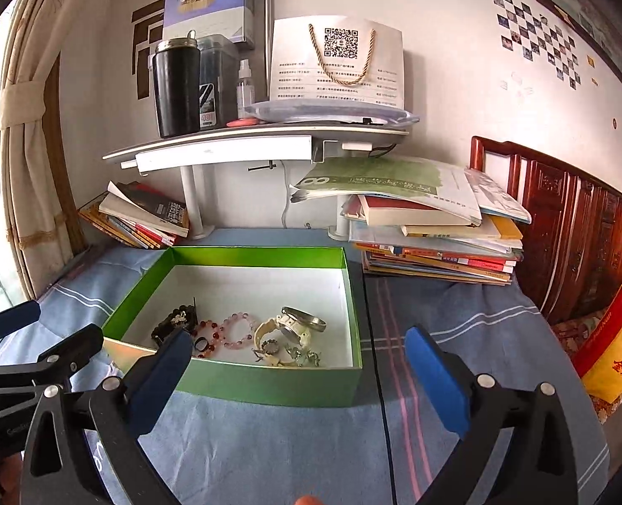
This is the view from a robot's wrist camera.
Given the surface at 233,306 and the green box at 270,380, return the one farther from the camera.
surface at 233,306
Answer this for the image: the surface at 106,345 closer to the camera than the surface at 148,246?
Yep
Compute the depth of the surface at 351,408 in camera coordinates. Use centimetres. Digits only.
22.5
Find the distance between the surface at 398,110 and the camera. Use centimetres. Digits only.
30.4
How much farther away does the surface at 395,56 sit than the surface at 308,347 (centimetres)? Digits only.
7.8
If I drew a straight line from the surface at 233,306 to the green box at 270,380, how long would it be (centimetres)? Digits only.
18.0
